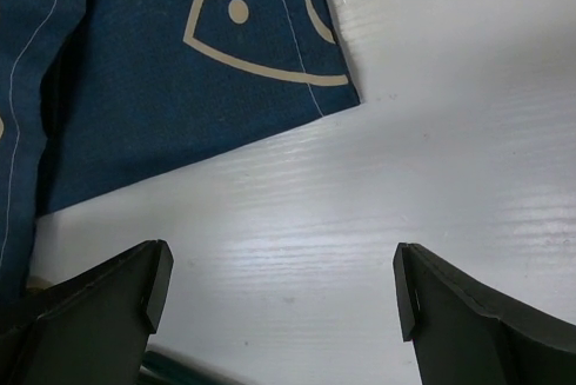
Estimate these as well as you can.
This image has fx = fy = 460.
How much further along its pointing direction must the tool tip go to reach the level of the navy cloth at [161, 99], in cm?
11.2 cm.
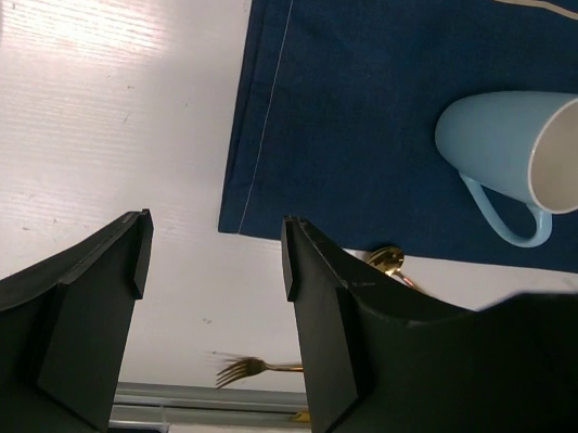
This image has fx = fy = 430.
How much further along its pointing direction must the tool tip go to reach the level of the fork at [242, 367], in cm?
4.6 cm.
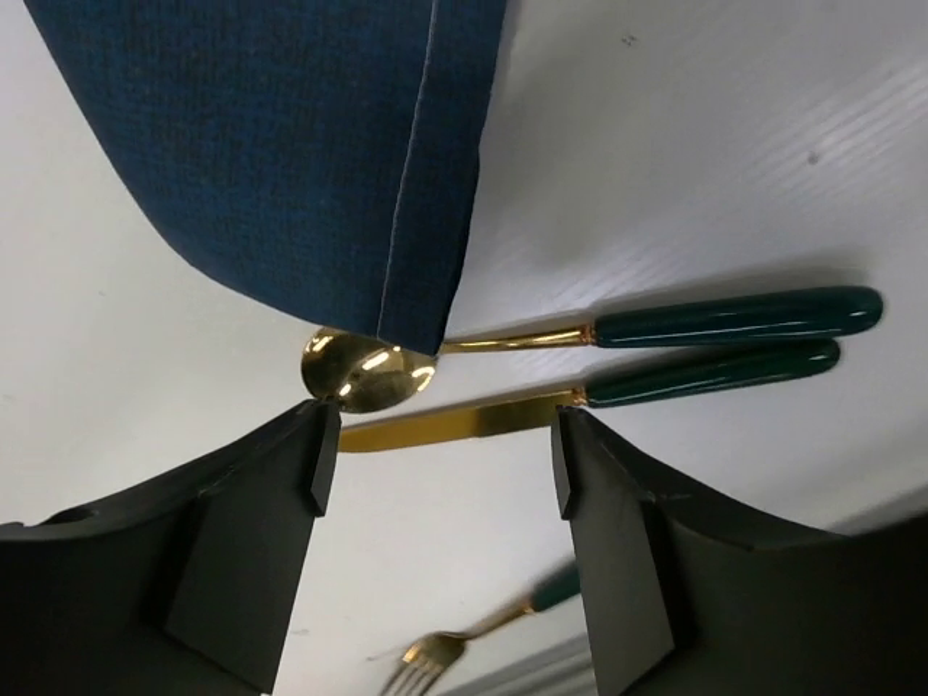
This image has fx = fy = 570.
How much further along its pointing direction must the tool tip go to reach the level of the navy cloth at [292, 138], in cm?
6.6 cm.
